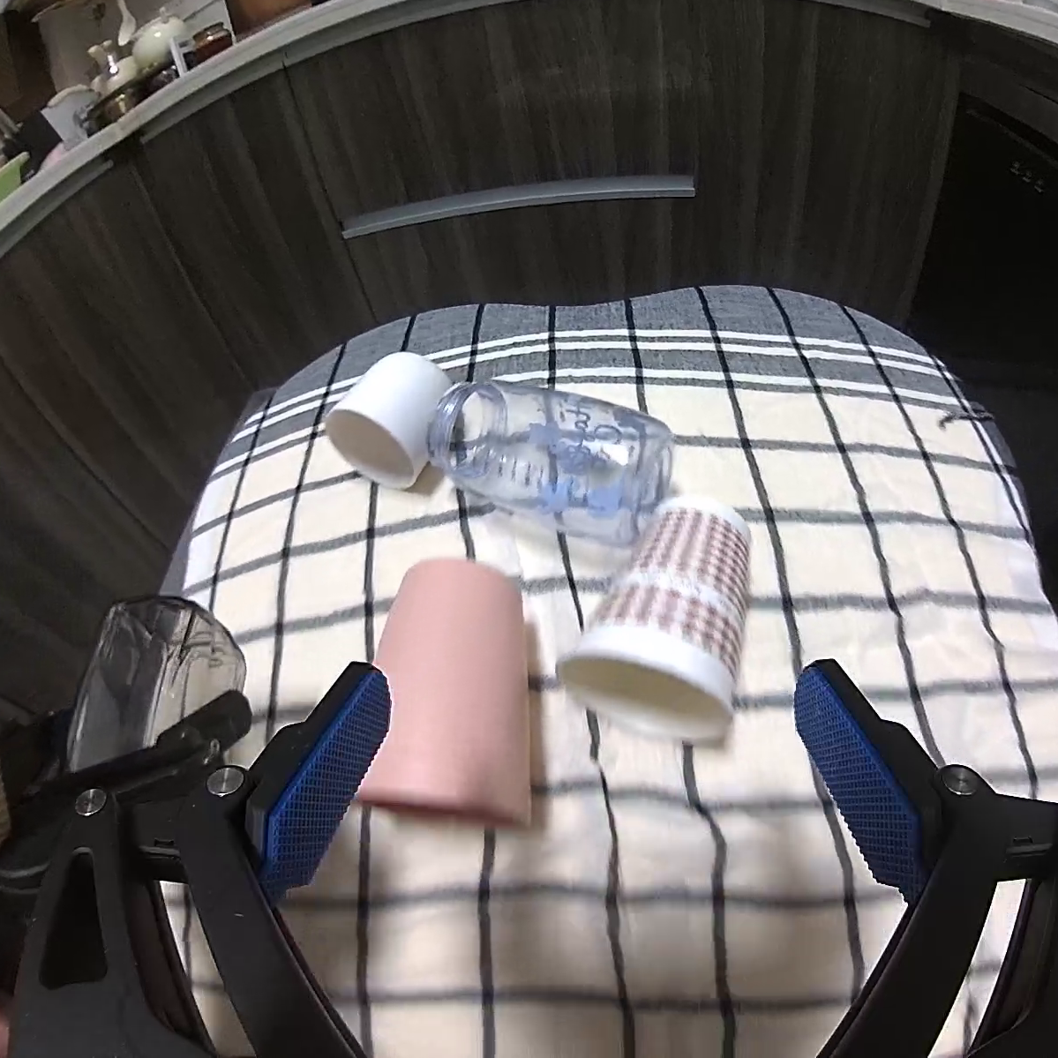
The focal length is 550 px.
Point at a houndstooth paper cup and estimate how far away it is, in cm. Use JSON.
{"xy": [654, 661], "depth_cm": 18.1}
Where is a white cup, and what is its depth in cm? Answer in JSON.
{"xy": [379, 423], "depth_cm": 27.9}
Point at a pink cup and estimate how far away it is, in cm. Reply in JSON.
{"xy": [453, 757], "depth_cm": 16.9}
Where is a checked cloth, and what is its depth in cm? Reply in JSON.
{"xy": [683, 900], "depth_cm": 18.5}
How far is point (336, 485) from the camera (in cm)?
33.6
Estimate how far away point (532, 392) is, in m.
0.275
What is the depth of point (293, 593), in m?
0.289
